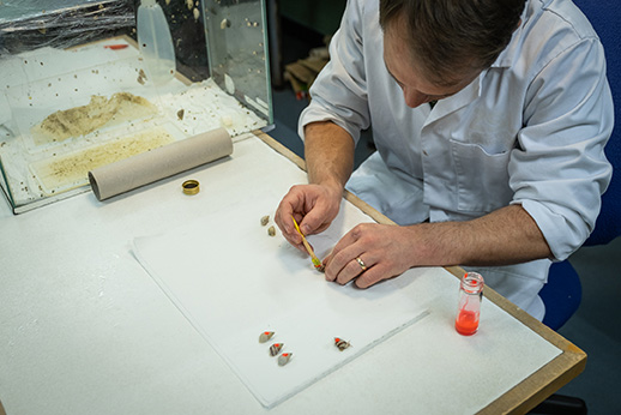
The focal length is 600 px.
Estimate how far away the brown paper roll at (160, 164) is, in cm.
133.8
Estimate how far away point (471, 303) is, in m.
0.963
